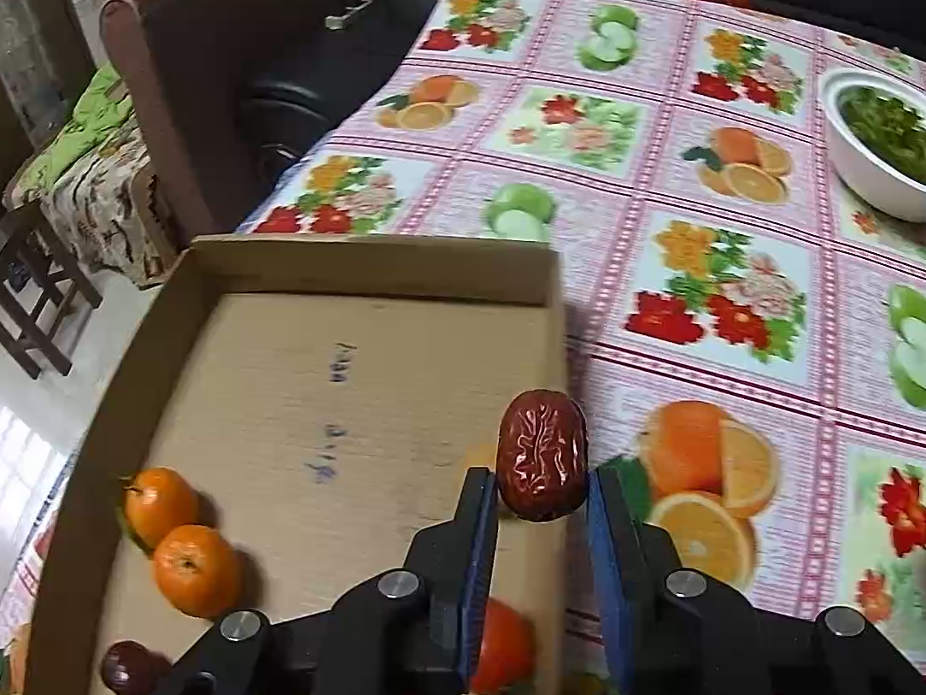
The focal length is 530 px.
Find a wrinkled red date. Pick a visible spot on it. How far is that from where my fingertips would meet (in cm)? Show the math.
Where the fingertips would meet: pixel (539, 485), depth ≈ 13.1 cm
Wrinkled red date: pixel (540, 456), depth ≈ 12.1 cm
Forward = object depth − fingertip depth = 12.1 − 13.1 = -1.0 cm
Right of the fingertips ≈ 0.0 cm
Down from the fingertips ≈ -1.0 cm
Total distance = √(forward² + right² + down²) = √((-1.0)² + 0.0² + (-1.0)²) = 1.4 cm
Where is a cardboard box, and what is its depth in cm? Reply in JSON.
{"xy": [274, 356], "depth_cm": 24.2}
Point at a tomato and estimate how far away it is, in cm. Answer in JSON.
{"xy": [506, 638], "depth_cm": 14.5}
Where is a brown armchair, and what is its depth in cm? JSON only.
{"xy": [203, 16], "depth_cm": 85.4}
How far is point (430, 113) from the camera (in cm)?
37.6
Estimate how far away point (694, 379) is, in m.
0.24
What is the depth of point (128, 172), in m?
1.13
